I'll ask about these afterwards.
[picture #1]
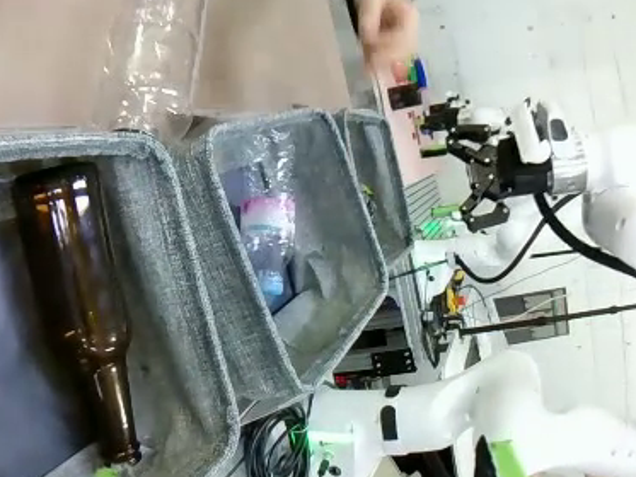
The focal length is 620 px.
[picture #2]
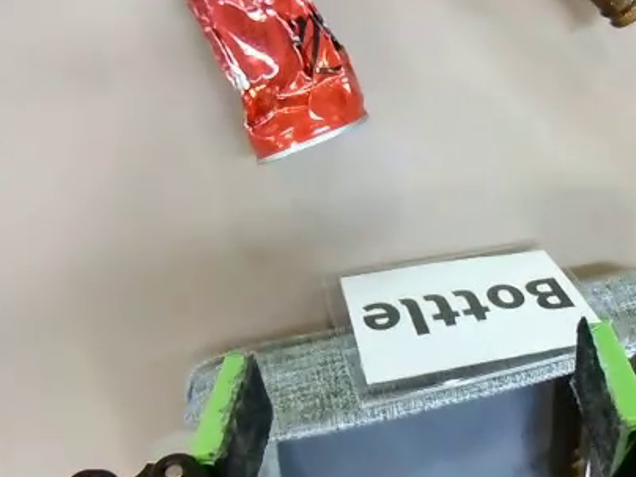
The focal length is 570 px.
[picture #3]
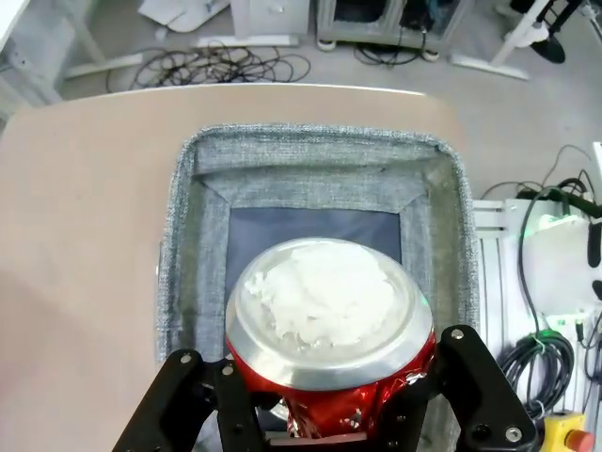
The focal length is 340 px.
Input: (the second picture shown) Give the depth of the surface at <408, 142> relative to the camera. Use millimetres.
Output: 269 mm.
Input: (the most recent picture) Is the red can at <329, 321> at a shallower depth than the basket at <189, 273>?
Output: Yes
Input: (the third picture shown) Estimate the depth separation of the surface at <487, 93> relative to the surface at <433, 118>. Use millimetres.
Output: 1004 mm farther.
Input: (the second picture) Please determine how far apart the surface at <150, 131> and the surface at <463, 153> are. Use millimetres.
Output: I get 151 mm.
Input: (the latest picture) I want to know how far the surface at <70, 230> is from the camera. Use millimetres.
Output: That's 301 mm.
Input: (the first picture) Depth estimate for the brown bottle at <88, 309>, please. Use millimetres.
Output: Roughly 349 mm from the viewpoint.
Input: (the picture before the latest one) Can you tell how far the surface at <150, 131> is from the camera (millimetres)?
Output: I'd say 251 mm.
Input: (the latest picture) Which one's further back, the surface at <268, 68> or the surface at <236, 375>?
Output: The surface at <268, 68>.
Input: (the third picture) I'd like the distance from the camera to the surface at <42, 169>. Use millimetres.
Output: 315 mm or so.
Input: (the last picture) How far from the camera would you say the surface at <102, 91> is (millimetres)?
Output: The surface at <102, 91> sits about 1293 mm away.
